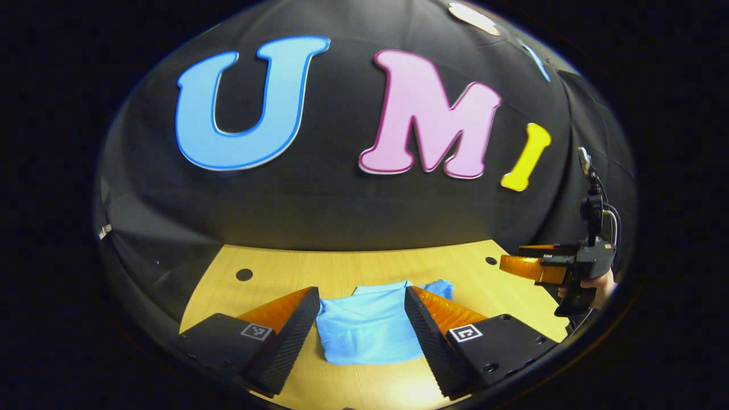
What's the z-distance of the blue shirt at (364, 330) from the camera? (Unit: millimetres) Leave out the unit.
302
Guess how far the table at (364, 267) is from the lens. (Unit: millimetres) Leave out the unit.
515
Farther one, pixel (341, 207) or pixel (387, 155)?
pixel (341, 207)
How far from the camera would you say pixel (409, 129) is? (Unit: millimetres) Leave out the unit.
321
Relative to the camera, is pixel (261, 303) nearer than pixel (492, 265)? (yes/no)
Yes.
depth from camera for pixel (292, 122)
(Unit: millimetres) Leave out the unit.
267
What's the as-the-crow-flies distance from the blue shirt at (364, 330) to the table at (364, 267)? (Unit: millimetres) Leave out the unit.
231
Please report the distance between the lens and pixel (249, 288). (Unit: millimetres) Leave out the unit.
370
